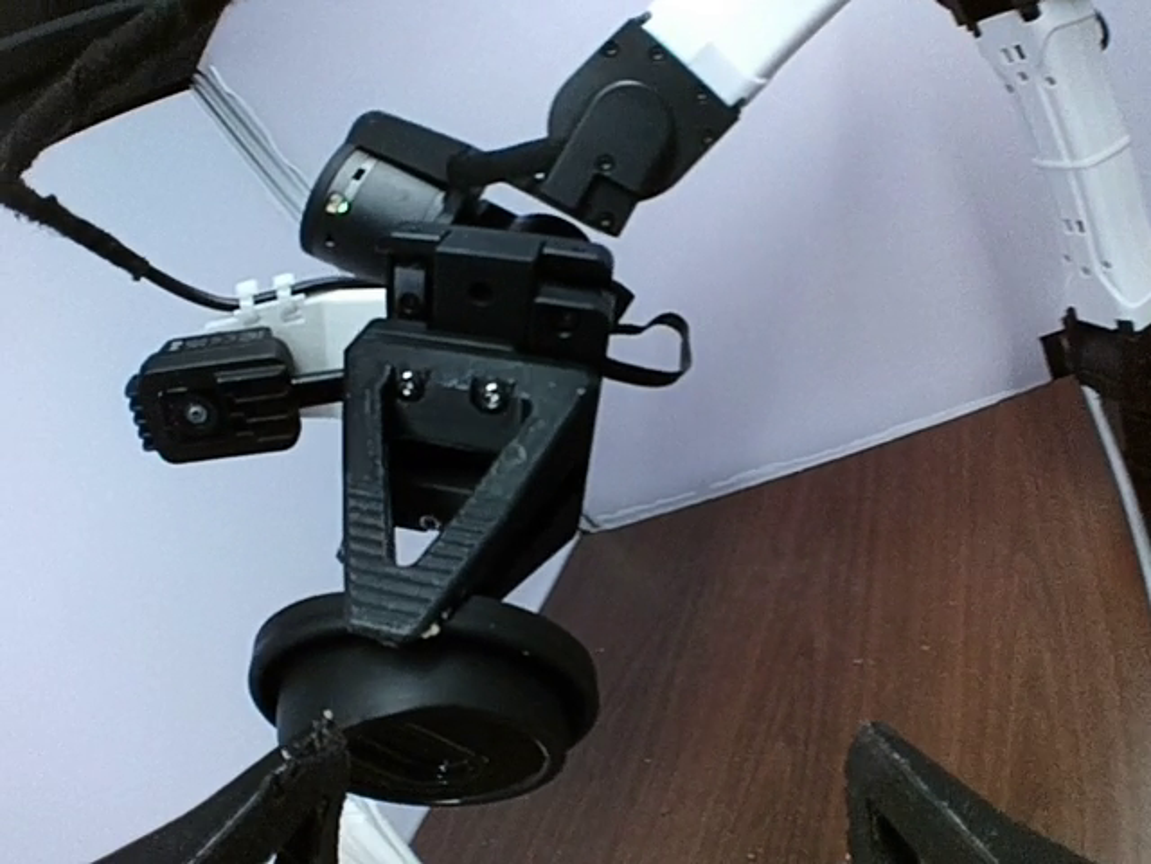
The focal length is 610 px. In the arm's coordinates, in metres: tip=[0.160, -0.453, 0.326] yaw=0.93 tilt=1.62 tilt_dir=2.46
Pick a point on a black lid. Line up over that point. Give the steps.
Black lid: pixel (423, 699)
Where the gripper would land: below the image
Error right in the image: about -0.024 m
Error up in the image: about 0.012 m
Image right, in the arm's axes = (cos(yaw), sin(yaw)) = (cos(0.93), sin(0.93)) = (0.598, 0.802)
Image up, in the arm's axes = (-sin(yaw), cos(yaw)) = (-0.802, 0.598)
Move = error right * image right + error up * image up = -0.024 * (0.598, 0.802) + 0.012 * (-0.802, 0.598) = (-0.024, -0.012) m
New position = tip + move = (0.160, -0.453) + (-0.024, -0.012) = (0.136, -0.465) m
Length of the move = sqrt((-0.024)^2 + (-0.012)^2) = 0.027 m
Lined up before the move (within 0.02 m)? 0.027 >= 0.02, so no
